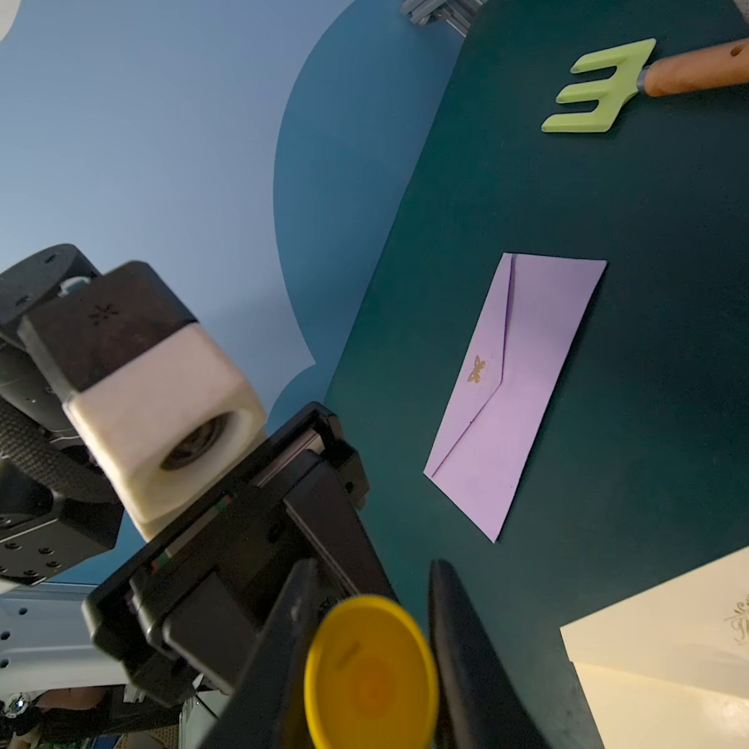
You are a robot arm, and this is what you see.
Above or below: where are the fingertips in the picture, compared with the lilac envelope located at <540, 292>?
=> Below.
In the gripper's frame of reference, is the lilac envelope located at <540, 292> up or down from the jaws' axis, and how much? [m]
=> Down: 0.033 meters.
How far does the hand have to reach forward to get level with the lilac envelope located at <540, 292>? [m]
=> ~0.285 meters.
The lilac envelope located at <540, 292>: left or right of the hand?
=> Right.
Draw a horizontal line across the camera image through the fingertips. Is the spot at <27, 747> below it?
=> Yes.
